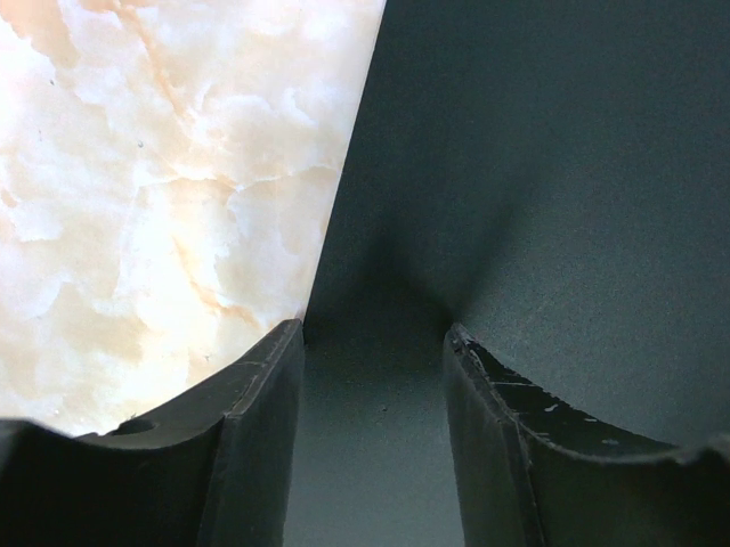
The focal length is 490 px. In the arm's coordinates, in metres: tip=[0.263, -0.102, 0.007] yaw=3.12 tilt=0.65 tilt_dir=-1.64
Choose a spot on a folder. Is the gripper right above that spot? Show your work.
Folder: at (622, 171)
Going straight down, the gripper lands at: (371, 334)
Gap right in the picture ≈ 0.072 m
Gap up in the picture ≈ 0.050 m
Picture right, in the arm's axes = (cos(yaw), sin(yaw)) = (cos(3.12), sin(3.12)) = (-1.000, 0.022)
Picture up, in the arm's axes = (-sin(yaw), cos(yaw)) = (-0.022, -1.000)
Move = gap right × picture right + gap up × picture up = 0.072 × (-1.000, 0.022) + 0.050 × (-0.022, -1.000) = (-0.073, -0.048) m
Target = tip + move = (0.263, -0.102) + (-0.073, -0.048) = (0.190, -0.150) m
Length of the move = √((-0.073)² + (-0.048)²) = 0.087 m
Lined up (within 0.02 m)? 0.087 ≥ 0.02, so no
